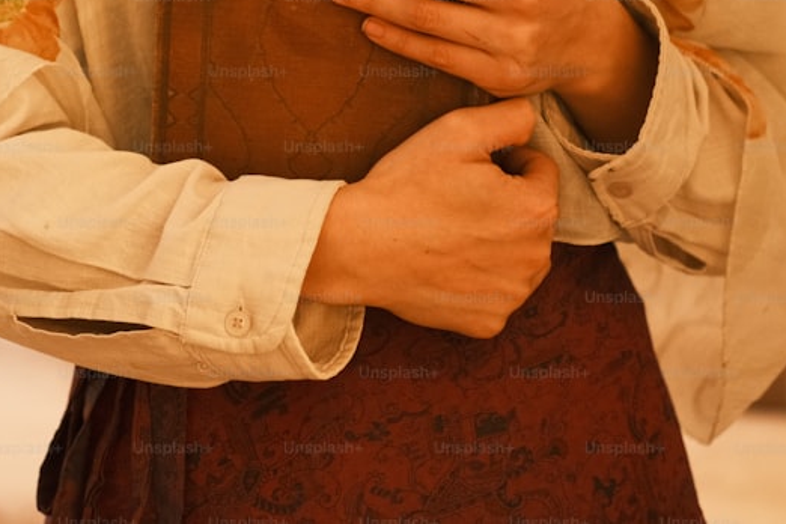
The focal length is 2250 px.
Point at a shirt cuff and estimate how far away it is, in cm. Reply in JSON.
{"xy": [657, 136], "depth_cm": 123.8}
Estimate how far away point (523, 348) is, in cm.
125.3
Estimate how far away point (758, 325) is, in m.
1.383
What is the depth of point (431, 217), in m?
1.143
